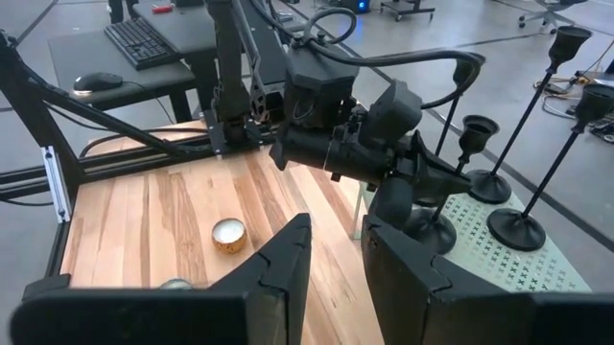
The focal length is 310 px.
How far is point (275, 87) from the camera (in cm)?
33.8
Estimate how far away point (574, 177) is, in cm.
203.0
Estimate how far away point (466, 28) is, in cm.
437.1
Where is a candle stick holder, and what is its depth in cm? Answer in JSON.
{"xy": [491, 190], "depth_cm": 45.9}
